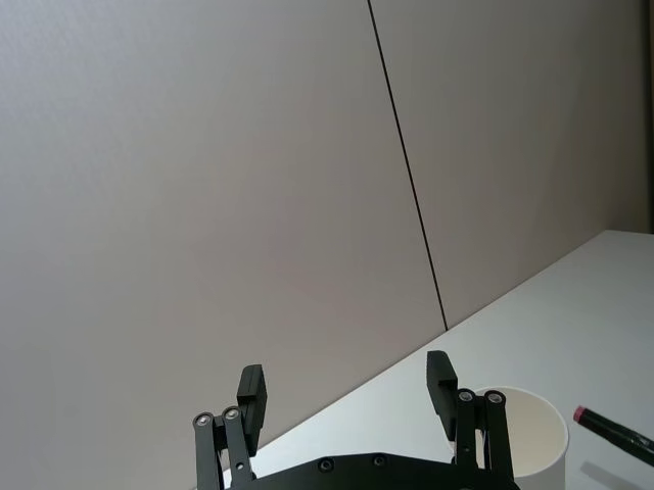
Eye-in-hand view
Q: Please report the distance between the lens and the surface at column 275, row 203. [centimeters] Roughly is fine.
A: 47 centimeters
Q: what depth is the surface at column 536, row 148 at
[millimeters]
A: 675 millimeters
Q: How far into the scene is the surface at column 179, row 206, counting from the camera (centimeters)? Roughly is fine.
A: 42 centimeters
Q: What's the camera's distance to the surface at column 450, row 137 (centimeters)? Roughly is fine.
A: 58 centimeters
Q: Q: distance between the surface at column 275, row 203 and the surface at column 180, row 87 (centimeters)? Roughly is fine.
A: 16 centimeters
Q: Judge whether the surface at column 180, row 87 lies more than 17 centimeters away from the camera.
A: yes
